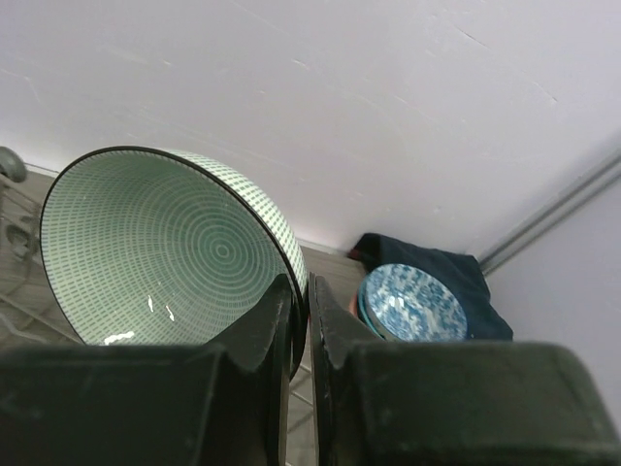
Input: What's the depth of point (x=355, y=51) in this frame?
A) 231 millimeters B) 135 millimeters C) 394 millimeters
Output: C)
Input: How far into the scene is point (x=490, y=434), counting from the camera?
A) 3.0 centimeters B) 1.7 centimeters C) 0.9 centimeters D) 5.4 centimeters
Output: A)
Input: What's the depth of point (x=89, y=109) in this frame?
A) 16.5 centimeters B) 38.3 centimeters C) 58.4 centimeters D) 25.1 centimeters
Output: B)
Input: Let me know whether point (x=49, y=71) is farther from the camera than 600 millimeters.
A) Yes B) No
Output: B)
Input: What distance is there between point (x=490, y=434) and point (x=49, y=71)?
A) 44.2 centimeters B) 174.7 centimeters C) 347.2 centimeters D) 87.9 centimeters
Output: A)
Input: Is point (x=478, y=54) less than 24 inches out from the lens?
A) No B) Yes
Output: B)
